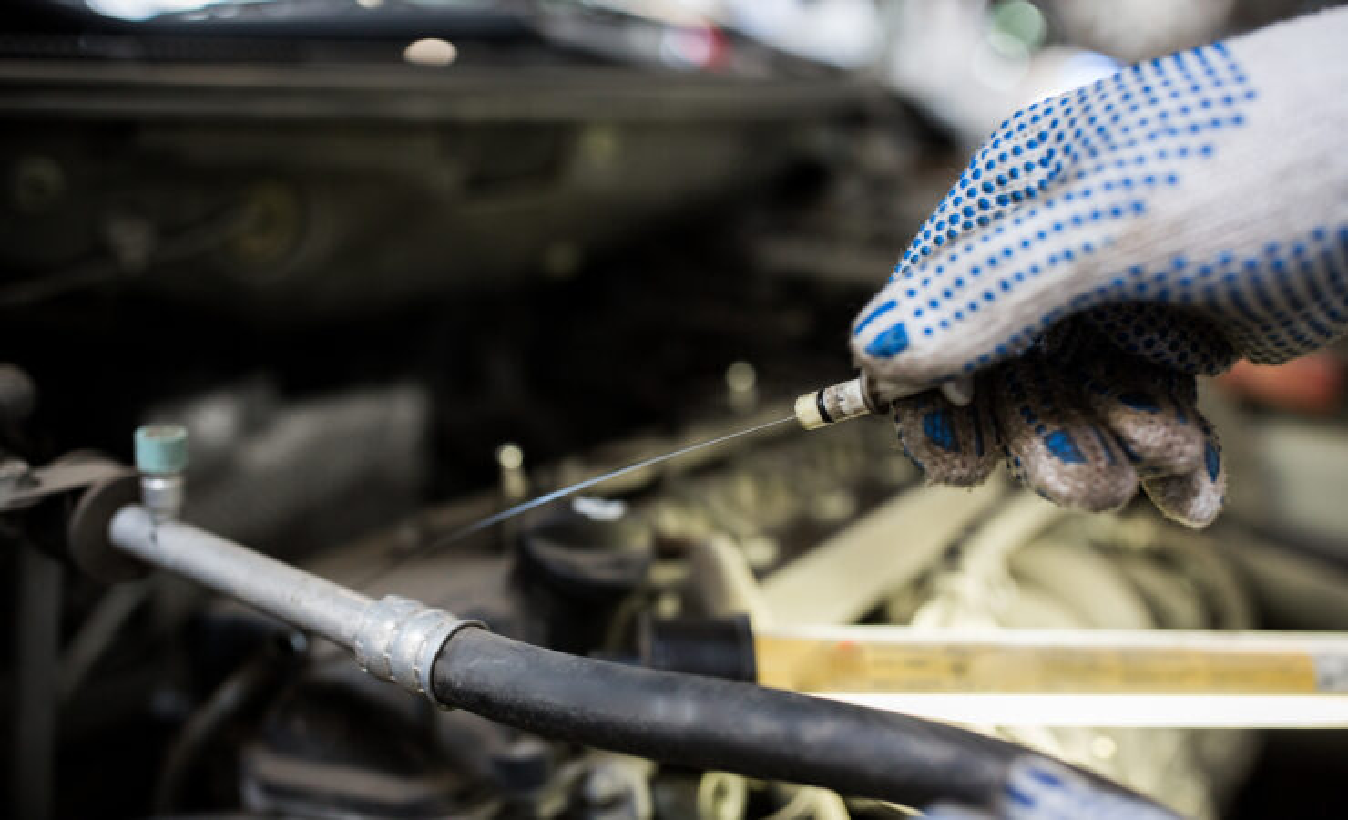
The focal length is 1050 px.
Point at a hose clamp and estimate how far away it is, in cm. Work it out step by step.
Position in the image: (405, 642)
Endpoints: (352, 647), (485, 627)
Apparent size = sqrt((485 - 352)^2 + (647 - 627)^2) = 134 px
Actual size: about 3.5 cm
Distance = focal length * actual size / apparent size = 1050 * 3.5 / 134 = 27.4 cm
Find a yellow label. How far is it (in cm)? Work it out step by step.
Position in the image: (1028, 669)
Endpoints: (760, 664), (1312, 675)
Apparent size = sqrt((1312 - 760)^2 + (675 - 664)^2) = 552 px
Actual size: about 19.3 cm
Distance = focal length * actual size / apparent size = 1050 * 19.3 / 552 = 36.7 cm
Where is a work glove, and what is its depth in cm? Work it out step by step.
Position in the image: (1124, 272)
Endpoints: (920, 465), (1347, 61)
Apparent size = sqrt((1347 - 920)^2 + (465 - 61)^2) = 588 px
Actual size: about 15.2 cm
Distance = focal length * actual size / apparent size = 1050 * 15.2 / 588 = 27.1 cm
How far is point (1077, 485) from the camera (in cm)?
28.7
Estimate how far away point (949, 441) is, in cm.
31.0
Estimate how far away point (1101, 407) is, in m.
0.31
